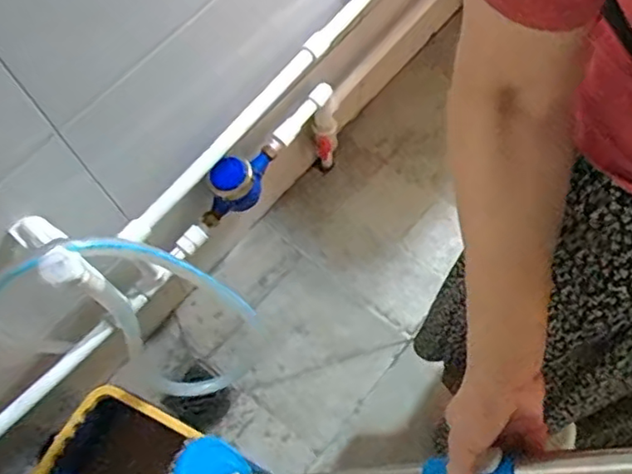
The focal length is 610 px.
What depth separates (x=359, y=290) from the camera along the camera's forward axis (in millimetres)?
1263

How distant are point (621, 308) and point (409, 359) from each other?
29.53 inches

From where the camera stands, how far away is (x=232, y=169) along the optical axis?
103.2 cm

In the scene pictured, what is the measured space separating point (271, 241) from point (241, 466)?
578mm

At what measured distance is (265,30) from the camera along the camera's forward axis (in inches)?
39.89

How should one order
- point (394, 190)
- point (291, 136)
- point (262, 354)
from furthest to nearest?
point (394, 190) → point (262, 354) → point (291, 136)

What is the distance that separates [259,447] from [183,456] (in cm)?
35.6

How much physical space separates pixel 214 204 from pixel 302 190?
32.0cm

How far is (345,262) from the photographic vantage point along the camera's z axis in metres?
1.30

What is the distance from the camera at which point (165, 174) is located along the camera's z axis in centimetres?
104.6

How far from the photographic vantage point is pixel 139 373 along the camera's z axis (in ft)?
3.85

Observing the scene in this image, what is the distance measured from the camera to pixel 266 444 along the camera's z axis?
1144 mm

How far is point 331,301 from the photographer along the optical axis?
1257mm

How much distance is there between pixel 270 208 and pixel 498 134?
98.1 centimetres

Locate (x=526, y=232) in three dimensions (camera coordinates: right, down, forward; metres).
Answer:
(0.145, -0.003, 0.408)

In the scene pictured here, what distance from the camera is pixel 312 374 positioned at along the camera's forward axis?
3.934 feet

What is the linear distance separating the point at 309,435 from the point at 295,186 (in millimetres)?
529

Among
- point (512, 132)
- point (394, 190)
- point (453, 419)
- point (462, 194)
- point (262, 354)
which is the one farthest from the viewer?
point (394, 190)

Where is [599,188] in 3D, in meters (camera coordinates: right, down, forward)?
(0.198, -0.034, 0.409)

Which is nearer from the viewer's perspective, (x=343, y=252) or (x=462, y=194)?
(x=462, y=194)

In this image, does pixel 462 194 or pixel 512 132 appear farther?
pixel 462 194

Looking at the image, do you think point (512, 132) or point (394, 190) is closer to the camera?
point (512, 132)

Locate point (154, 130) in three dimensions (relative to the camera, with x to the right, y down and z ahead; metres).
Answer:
(-0.246, -0.164, 0.955)
